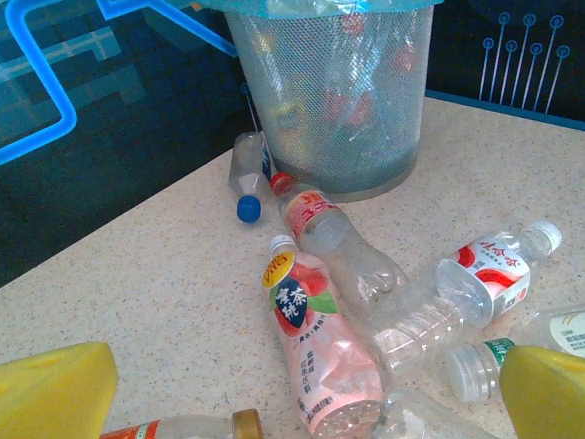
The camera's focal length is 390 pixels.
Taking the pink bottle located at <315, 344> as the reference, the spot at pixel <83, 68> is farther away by 19 centimeters.
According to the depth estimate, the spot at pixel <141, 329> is 42 centimeters from the camera.
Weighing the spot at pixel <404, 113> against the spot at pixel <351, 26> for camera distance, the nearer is the spot at pixel <351, 26>.
